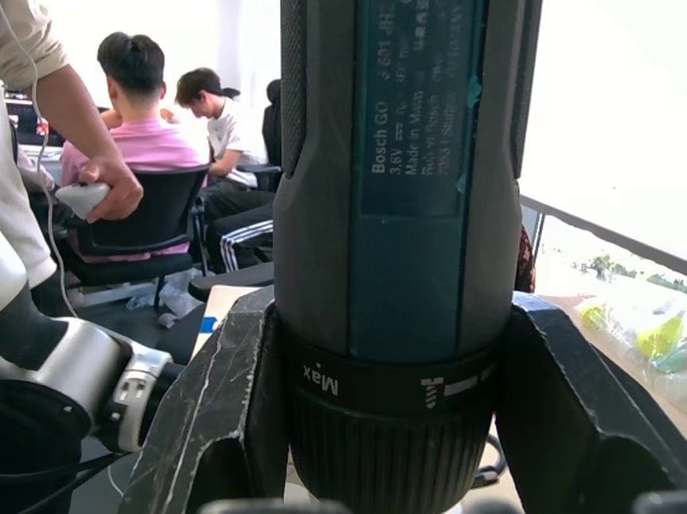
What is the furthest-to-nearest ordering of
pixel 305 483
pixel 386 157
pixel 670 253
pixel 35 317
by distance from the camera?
pixel 670 253 → pixel 35 317 → pixel 305 483 → pixel 386 157

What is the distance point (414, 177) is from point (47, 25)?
93.1cm

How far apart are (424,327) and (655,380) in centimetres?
58.6

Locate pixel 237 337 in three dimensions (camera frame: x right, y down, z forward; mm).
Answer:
(-16, 12, 73)

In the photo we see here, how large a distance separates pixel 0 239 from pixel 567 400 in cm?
32.8

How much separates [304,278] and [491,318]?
0.093 feet

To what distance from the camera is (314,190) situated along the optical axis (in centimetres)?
6.4

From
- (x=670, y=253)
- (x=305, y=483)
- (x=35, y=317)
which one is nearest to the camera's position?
(x=305, y=483)

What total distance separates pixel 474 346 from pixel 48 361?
312 mm

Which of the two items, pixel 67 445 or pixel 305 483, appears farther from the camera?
pixel 67 445

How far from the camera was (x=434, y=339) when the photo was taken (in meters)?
0.069

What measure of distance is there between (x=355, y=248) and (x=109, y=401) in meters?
0.322

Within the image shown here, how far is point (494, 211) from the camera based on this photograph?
0.065 metres

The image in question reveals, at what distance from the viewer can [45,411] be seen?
11.72 inches

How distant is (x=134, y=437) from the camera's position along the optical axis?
329mm

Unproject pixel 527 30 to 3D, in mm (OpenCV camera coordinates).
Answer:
(23, -29, 60)

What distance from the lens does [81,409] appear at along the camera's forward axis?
30.7cm

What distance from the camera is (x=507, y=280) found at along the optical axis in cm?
7.2

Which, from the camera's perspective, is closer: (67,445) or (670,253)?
(67,445)

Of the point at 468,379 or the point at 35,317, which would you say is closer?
the point at 468,379

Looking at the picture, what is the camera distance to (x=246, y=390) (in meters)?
0.063

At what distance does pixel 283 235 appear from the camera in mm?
73

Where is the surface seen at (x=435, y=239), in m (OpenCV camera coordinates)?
(0.012, -0.002, 0.063)
